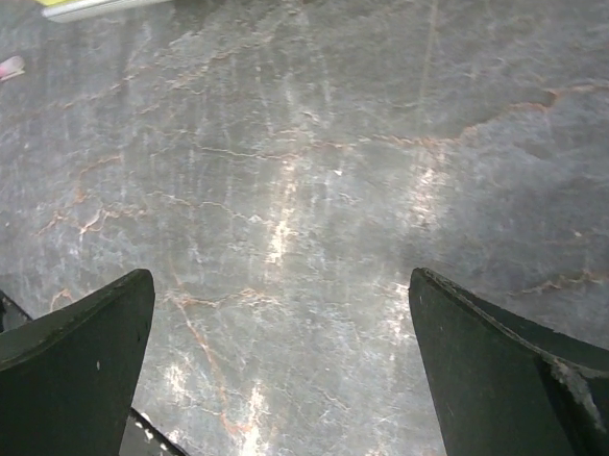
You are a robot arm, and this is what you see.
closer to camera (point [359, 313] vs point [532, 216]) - point [532, 216]
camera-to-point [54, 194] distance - 37 cm
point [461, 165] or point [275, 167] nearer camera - point [461, 165]
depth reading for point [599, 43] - 14 cm
